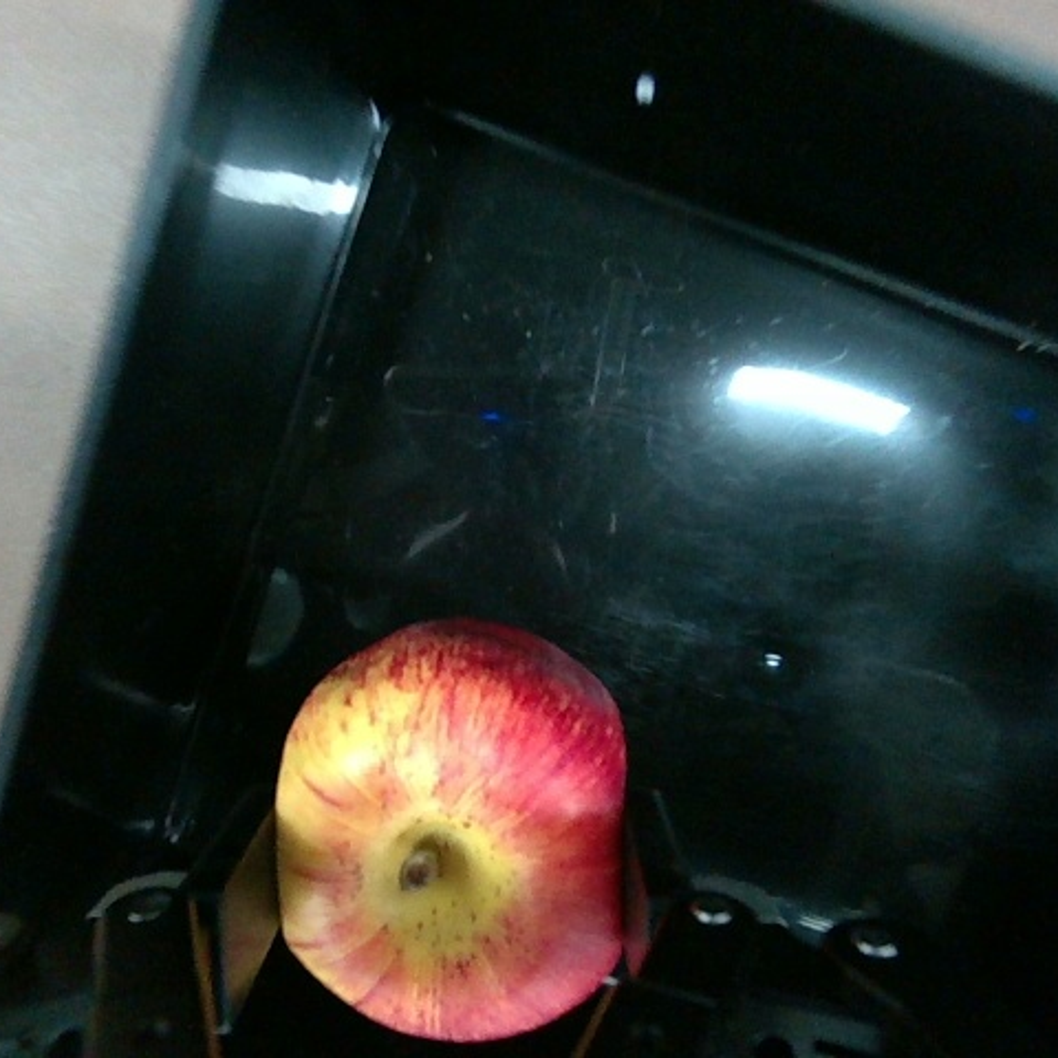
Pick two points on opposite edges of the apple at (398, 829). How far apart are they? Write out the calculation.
Physical size ≈ 5.7 cm
Edge pixels: (278, 829), (620, 829)
Size in pixels = 620 − 278 = 342 px
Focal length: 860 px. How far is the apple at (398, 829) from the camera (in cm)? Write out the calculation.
Distance = focal length × physical size / size in pixels = 860 × 5.7 / 342 = 14.3 cm
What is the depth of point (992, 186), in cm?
15.8
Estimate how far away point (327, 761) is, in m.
0.141
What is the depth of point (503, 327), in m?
0.229
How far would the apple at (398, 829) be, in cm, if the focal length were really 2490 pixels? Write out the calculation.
Distance = focal length × physical size / size in pixels = 2490 × 5.7 / 342 = 41.5 cm
